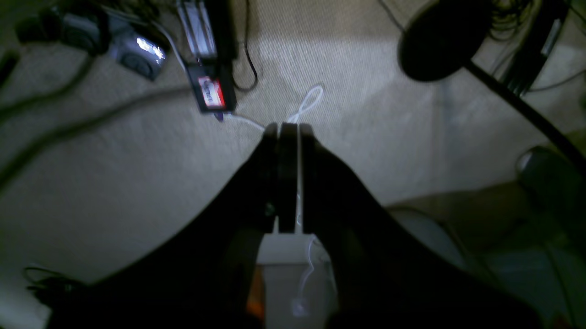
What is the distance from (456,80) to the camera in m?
0.734

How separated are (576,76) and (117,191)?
1.578 meters

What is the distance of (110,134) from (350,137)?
75.8 centimetres

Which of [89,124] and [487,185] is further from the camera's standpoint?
[487,185]

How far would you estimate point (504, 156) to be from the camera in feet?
3.195

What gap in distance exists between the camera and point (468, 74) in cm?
72.3

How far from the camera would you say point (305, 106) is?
0.751 meters

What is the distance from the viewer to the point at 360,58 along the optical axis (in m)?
0.668

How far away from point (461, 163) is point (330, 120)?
1.913 feet

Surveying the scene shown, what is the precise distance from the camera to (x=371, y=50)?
2.151 ft

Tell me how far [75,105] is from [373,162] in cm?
94.8

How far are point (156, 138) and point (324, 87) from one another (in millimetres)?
545

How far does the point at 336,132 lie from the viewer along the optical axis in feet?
2.701

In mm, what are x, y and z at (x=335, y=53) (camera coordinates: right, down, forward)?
(109, -291, 653)

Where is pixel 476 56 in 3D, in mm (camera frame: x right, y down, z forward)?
(500, -297, 680)

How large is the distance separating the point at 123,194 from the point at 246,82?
2.173ft

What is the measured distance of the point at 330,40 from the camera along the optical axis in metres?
0.631

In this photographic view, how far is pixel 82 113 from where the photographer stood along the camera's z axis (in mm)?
712

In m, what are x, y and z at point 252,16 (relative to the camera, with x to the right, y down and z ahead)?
(-0.094, -0.345, 0.580)

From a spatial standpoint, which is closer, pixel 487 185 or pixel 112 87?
pixel 112 87
